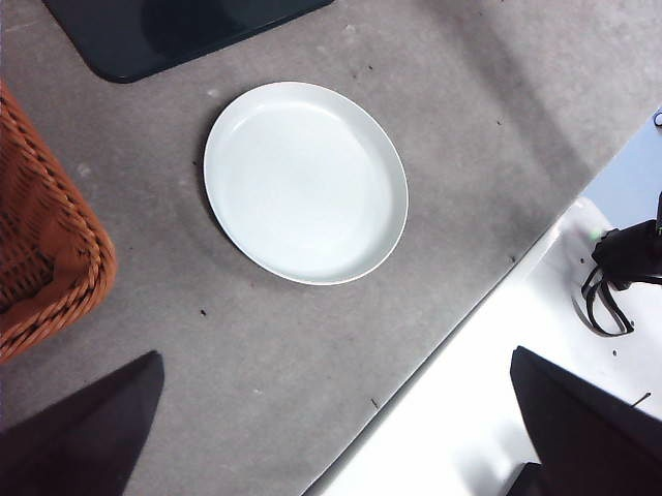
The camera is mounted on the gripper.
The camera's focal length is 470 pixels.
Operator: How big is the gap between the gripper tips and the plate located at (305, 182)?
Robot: About 31.3 cm.
